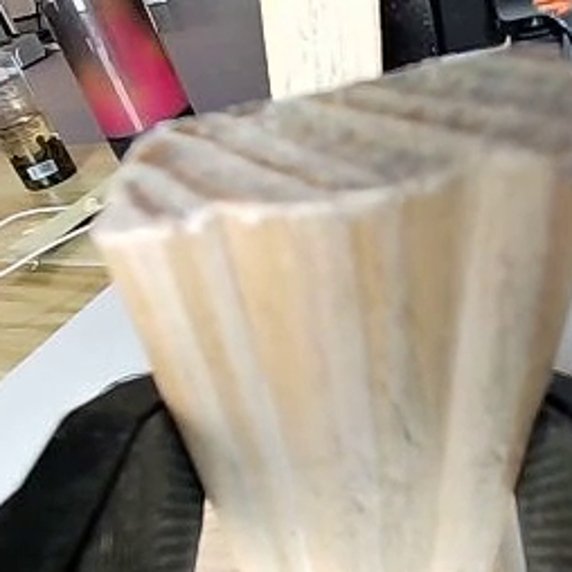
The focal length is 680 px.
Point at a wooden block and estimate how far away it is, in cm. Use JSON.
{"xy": [345, 266], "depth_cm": 6.4}
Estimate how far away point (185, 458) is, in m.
0.084
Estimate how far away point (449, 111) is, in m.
0.066
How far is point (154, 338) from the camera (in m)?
0.072
